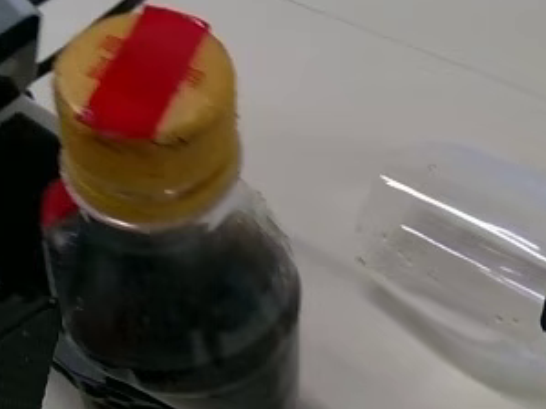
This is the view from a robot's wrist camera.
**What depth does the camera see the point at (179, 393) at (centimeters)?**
14.7cm

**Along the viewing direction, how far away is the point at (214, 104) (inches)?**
4.4in

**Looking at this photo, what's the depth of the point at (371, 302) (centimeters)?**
30.4cm

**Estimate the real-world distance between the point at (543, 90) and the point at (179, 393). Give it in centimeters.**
33.3cm

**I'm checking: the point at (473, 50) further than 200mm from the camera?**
yes

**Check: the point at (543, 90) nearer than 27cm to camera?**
no

